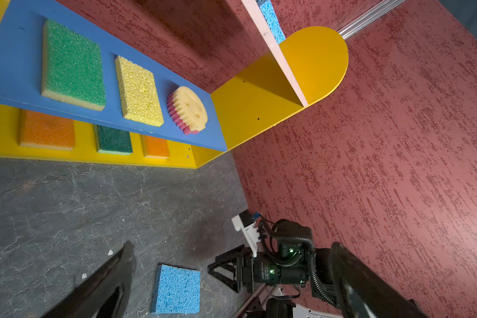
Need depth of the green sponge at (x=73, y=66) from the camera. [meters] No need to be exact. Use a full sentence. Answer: The camera sees the green sponge at (x=73, y=66) at a depth of 0.27 m.
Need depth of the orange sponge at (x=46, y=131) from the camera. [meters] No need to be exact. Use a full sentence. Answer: The camera sees the orange sponge at (x=46, y=131) at a depth of 0.33 m.
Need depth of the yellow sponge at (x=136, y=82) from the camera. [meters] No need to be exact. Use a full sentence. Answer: The camera sees the yellow sponge at (x=136, y=82) at a depth of 0.37 m.
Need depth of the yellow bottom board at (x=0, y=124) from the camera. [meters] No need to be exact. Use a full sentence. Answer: The camera sees the yellow bottom board at (x=0, y=124) at a depth of 0.30 m.
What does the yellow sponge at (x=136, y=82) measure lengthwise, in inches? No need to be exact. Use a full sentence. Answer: Measured end to end, the yellow sponge at (x=136, y=82) is approximately 5 in.
